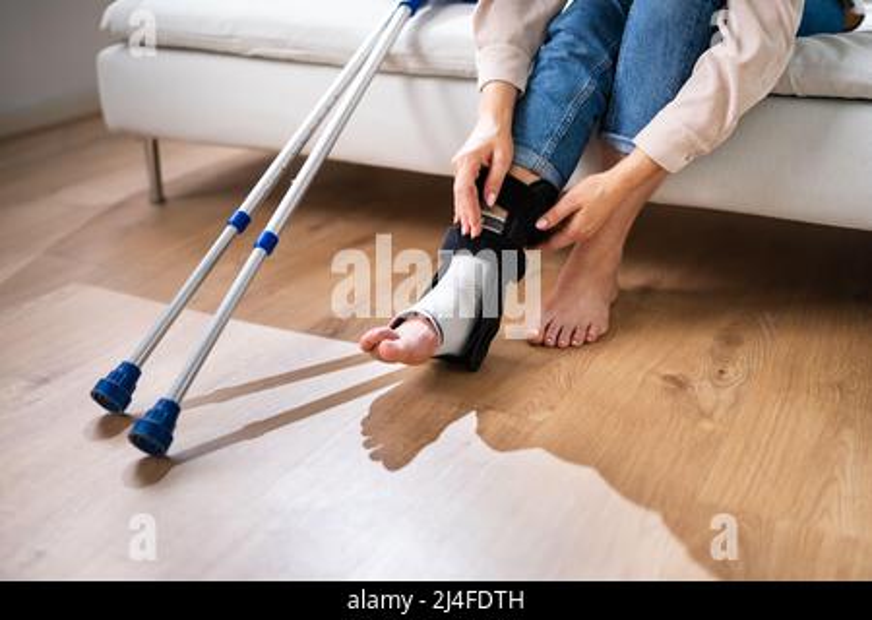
Q: how far is it the crutch shaft at (235, 227) to the ankle brace at (483, 272)
A: 0.34 m.
Q: depth of the crutch shaft at (235, 227)
A: 1.91 m.
Q: Can you estimate how long the ankle brace at (483, 272) is?
A: 0.27 m.
Q: Is the breadth of the ankle brace at (483, 272) smaller than 0.2 m?
A: Yes.
Q: Find the distance between the ankle brace at (483, 272) and the camera.
A: 1.90 m.
